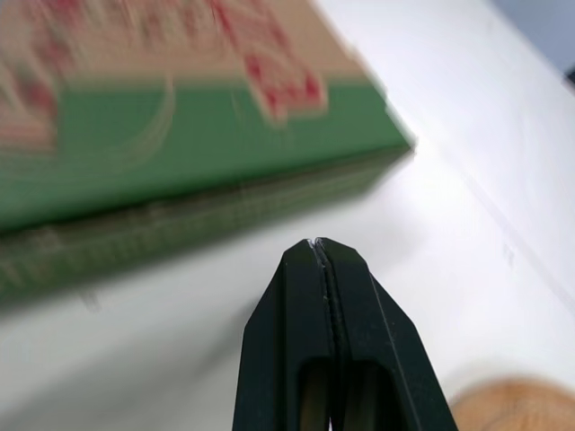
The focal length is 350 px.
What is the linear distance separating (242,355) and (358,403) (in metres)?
0.02

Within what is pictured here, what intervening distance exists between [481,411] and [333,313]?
0.17 m

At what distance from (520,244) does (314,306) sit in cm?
29.4

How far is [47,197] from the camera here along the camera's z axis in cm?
8.9

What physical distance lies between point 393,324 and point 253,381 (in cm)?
2.8

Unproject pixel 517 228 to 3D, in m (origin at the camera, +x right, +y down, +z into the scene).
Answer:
(0.197, 0.010, 0.297)

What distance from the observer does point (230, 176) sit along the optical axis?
4.62 inches

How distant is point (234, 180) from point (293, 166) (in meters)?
0.03

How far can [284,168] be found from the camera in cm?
13.1

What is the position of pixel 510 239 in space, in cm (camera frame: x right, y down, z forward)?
(18.5, 1.8, 28.7)

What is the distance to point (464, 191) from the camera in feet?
0.95

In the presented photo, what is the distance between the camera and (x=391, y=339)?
62mm

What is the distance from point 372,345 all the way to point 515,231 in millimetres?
296

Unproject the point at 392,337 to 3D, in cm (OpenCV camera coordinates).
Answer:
(1.9, 2.2, 6.3)

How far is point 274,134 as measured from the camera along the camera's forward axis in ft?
0.44

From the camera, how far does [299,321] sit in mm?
62

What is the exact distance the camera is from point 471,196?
0.29 metres

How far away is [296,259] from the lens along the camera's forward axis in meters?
0.08
